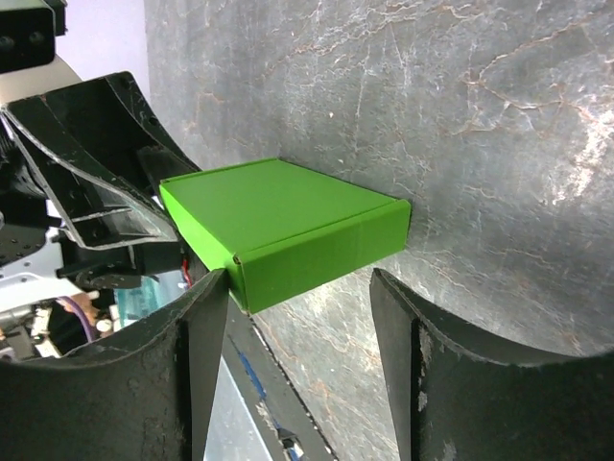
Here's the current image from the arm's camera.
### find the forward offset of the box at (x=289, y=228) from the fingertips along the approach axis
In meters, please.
0.016 m more.

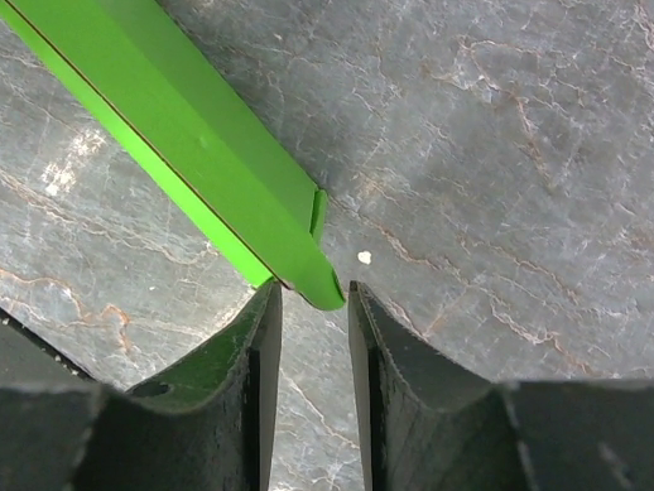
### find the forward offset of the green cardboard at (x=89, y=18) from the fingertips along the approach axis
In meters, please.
0.056 m more.

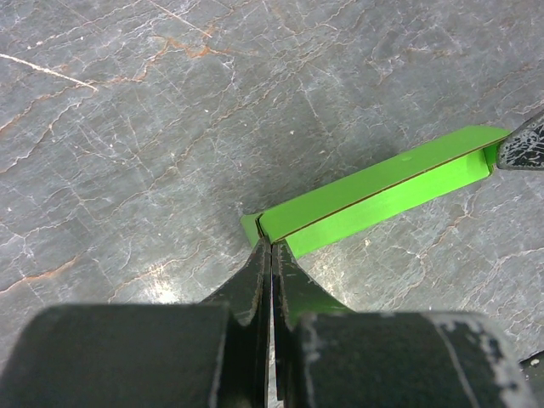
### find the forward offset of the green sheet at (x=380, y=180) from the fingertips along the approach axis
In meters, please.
0.027 m more.

